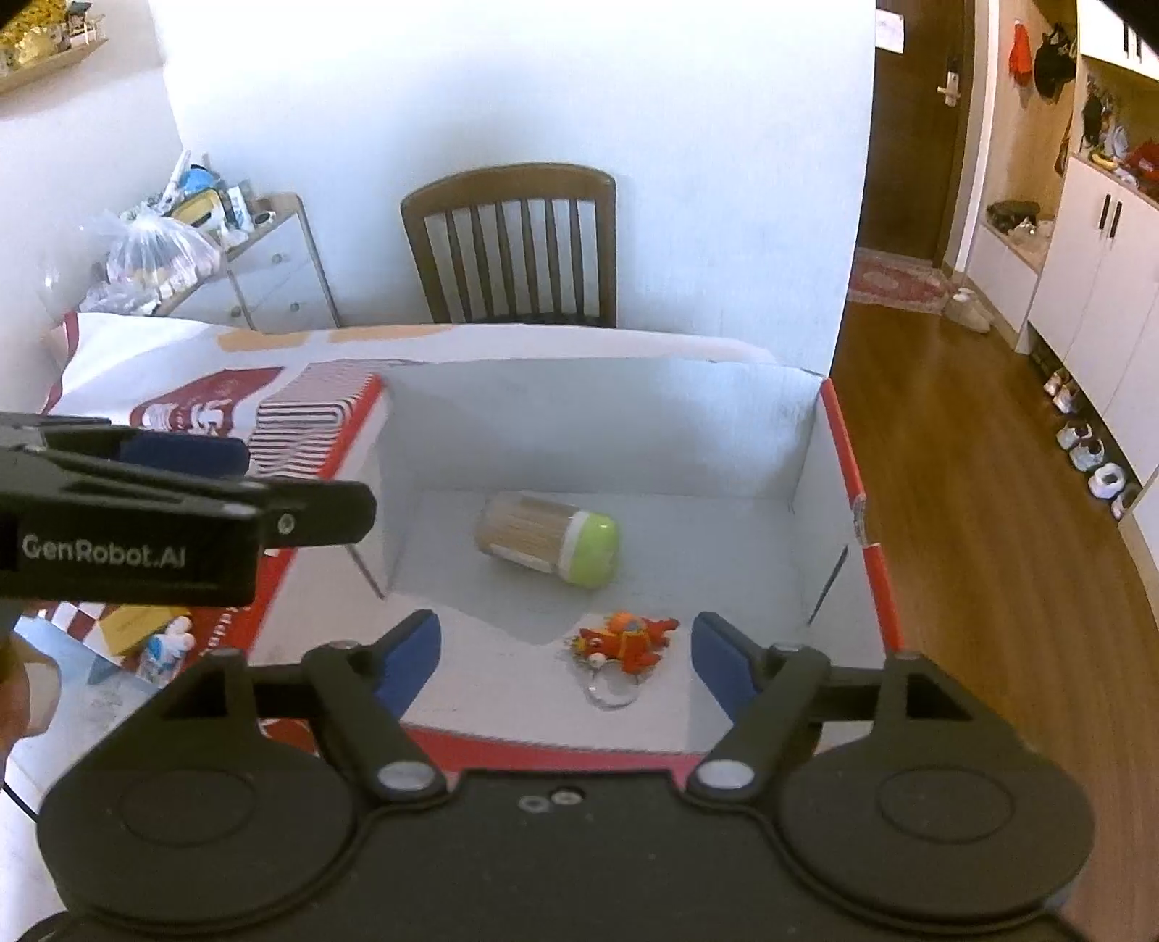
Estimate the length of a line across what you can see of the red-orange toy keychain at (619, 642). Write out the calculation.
Physical size ≈ 5.0 cm
Endpoints: (574, 636), (663, 649)
Size in the image = √((663 - 574)² + (649 - 636)²) = 90 px
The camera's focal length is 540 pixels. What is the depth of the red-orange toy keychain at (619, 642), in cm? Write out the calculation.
Distance = focal length · physical size / size in the image = 540 · 5.0 / 90 = 30.0 cm
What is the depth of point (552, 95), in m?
0.848
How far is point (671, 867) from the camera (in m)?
0.043
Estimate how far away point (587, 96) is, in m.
0.844
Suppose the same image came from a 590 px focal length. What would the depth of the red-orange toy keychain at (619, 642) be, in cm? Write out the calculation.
Distance = focal length · physical size / size in the image = 590 · 5.0 / 90 = 32.8 cm
